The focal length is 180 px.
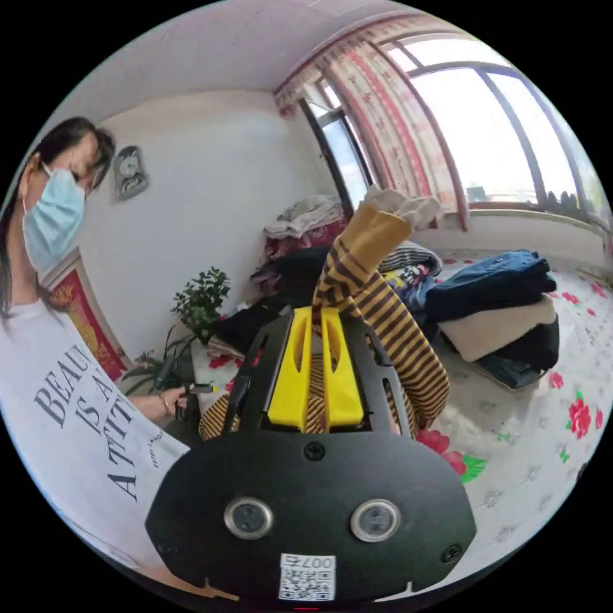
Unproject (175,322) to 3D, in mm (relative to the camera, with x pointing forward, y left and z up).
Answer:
(1393, 1221, -96)

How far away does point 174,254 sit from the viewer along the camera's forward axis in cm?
131.0

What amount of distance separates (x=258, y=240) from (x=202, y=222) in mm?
583

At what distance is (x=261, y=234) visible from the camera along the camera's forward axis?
171.8 centimetres

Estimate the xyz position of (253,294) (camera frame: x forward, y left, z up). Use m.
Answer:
(1.774, 0.557, 0.179)

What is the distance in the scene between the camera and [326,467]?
4.0cm

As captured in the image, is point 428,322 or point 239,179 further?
point 239,179

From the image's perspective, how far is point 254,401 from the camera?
0.064m

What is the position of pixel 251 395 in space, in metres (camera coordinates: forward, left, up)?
(0.066, 0.023, -0.034)

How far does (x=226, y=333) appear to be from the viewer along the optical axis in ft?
3.295

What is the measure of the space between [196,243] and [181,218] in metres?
0.299

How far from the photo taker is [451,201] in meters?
1.083

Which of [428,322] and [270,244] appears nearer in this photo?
[428,322]

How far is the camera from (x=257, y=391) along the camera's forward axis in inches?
2.67

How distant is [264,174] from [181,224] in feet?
3.330

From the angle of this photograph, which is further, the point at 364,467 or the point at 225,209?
the point at 225,209

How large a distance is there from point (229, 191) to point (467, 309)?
2029 millimetres

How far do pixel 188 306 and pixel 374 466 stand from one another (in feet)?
4.516

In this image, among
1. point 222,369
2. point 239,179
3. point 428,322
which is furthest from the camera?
point 239,179

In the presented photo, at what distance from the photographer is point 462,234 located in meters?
1.201

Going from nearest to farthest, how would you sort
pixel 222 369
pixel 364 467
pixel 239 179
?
pixel 364 467, pixel 222 369, pixel 239 179

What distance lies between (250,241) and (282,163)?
104.1 cm

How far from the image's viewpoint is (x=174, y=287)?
135.4cm
